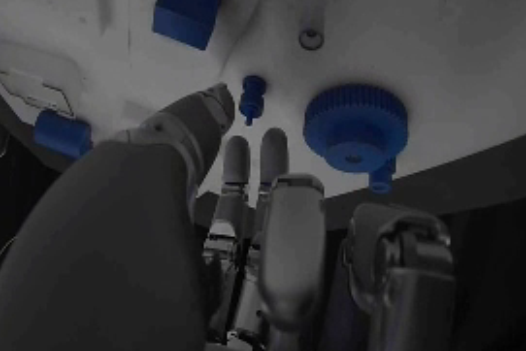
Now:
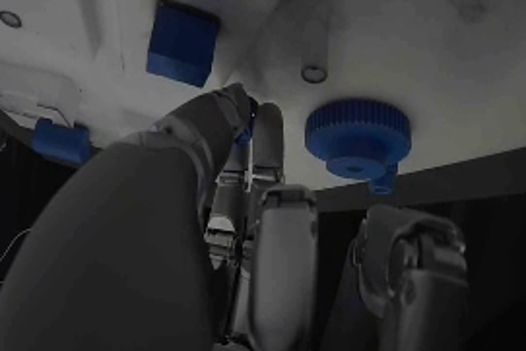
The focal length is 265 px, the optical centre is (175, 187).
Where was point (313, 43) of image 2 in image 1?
[309, 13]
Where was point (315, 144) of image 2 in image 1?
[314, 132]
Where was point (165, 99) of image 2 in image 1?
[164, 91]
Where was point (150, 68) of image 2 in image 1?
[156, 29]
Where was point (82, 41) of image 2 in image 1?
[92, 13]
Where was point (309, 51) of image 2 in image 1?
[305, 18]
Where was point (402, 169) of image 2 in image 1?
[400, 169]
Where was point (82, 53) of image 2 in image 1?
[91, 27]
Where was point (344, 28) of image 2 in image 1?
[339, 2]
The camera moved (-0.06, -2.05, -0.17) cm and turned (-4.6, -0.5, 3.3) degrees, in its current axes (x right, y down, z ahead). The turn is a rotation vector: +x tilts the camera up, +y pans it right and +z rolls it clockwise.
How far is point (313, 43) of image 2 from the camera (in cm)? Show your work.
In image 1: (309, 13)
Lens distortion: too large to triangulate
Depth by eye ≈ 7.8 cm
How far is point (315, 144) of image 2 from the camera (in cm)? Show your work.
In image 1: (314, 132)
Lens distortion: too large to triangulate
Depth by eye ≈ 13.7 cm
